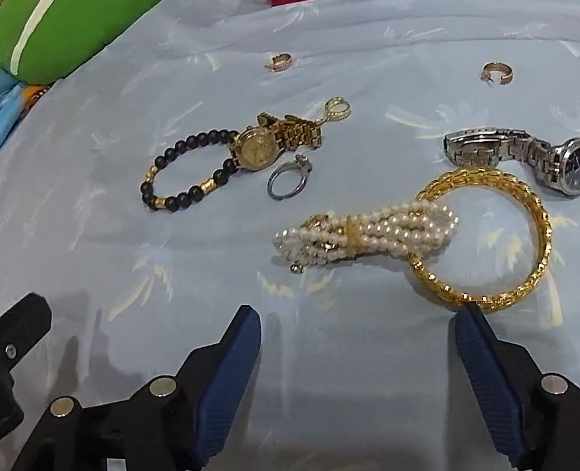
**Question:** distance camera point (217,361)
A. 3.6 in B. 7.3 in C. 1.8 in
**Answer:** A

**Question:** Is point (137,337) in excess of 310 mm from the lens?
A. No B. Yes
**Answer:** A

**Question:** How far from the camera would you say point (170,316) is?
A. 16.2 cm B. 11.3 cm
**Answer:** A

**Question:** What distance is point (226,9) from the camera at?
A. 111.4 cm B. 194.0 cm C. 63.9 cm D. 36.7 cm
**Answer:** D

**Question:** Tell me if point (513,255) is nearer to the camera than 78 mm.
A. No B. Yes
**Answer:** A

